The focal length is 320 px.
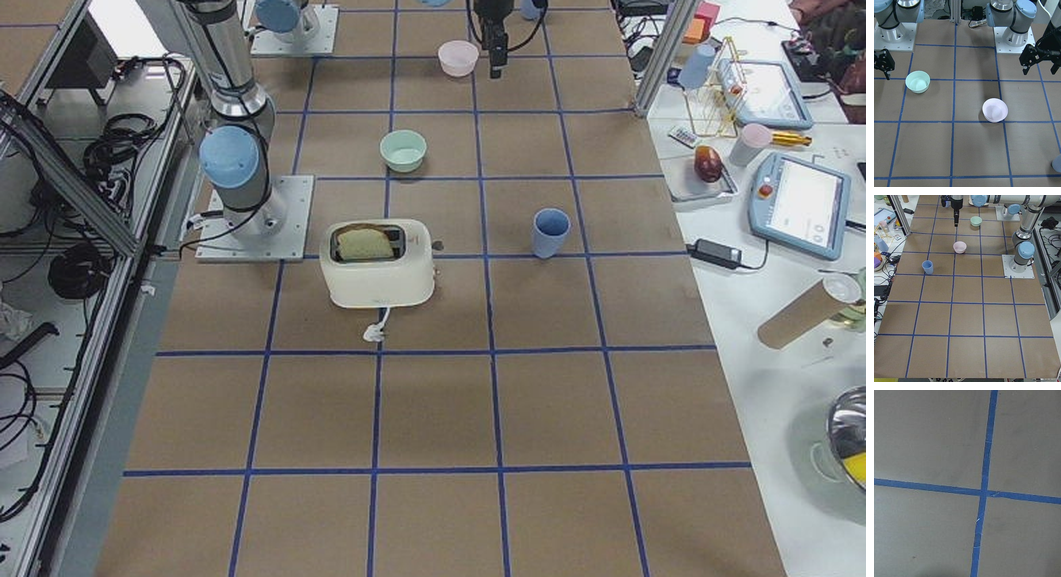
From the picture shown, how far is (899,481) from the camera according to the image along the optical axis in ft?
1.554

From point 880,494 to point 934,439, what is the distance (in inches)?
4.56

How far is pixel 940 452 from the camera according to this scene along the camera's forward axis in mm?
469

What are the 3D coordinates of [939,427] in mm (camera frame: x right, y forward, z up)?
(-41, 464, 83)

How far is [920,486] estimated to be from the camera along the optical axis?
0.474 meters

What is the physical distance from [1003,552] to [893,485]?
19.5cm

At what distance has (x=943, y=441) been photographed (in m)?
0.467

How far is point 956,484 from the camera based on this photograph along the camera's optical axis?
474 millimetres

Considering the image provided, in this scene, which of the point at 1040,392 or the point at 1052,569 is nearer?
the point at 1040,392

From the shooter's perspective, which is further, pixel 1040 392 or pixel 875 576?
pixel 875 576

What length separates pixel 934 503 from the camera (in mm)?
477

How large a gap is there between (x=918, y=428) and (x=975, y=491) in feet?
0.418

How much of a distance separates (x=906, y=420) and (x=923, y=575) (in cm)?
23.7

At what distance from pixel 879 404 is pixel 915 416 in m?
0.056

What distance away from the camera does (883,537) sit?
1.586ft

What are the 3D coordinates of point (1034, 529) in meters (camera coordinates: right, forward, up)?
(0.103, 0.481, -0.071)

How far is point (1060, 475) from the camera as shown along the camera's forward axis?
1.546 feet

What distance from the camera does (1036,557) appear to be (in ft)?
1.593

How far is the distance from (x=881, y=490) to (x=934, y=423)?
0.128 metres

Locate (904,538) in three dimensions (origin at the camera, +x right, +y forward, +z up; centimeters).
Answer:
(-9.6, 48.3, -8.4)
